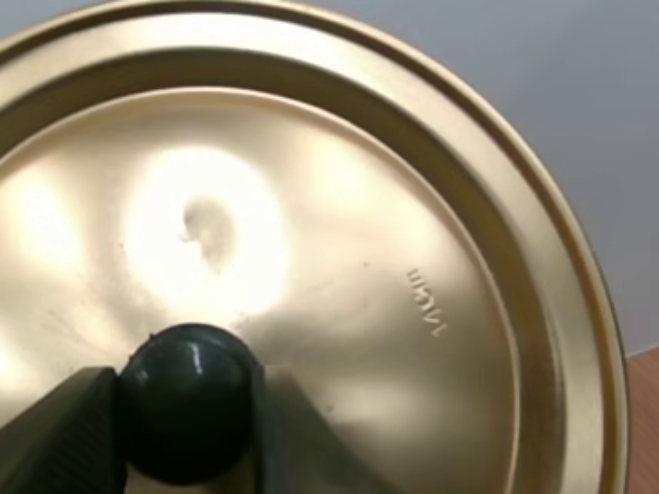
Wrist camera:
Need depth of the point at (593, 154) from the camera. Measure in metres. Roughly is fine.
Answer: 0.49 m
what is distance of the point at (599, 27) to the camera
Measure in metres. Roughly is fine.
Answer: 0.44 m
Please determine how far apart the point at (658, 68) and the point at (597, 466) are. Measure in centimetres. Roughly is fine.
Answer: 40 cm
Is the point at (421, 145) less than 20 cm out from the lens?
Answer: yes
